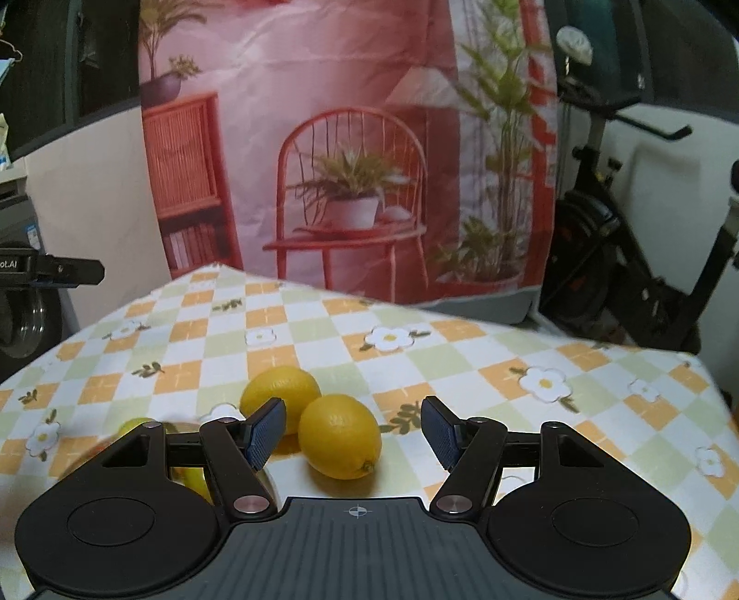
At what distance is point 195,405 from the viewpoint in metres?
0.308

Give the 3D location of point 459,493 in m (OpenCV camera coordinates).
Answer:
(0.021, 0.034, 0.061)

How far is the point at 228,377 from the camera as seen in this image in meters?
0.347

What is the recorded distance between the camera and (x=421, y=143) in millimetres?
850

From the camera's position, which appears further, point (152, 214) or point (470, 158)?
point (152, 214)

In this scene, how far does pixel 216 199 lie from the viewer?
2.624 ft

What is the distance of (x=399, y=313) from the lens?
45.1cm

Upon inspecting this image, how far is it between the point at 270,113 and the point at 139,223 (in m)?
0.662

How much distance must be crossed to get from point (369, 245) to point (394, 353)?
64.3 cm

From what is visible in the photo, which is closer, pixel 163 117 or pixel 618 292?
pixel 163 117

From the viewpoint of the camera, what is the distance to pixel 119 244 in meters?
1.046

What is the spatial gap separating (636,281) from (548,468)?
999mm

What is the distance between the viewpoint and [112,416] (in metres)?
0.289

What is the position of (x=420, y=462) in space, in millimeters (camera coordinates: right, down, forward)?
(49, 104, 240)

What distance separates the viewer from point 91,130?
820 mm

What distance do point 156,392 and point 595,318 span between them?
134.0 centimetres

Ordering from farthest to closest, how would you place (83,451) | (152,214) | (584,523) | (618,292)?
1. (152,214)
2. (618,292)
3. (83,451)
4. (584,523)

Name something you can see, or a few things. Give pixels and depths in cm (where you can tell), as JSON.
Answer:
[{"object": "greenish-yellow fruit", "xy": [133, 423]}, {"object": "checked tablecloth", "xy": [461, 369], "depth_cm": 33.6}]
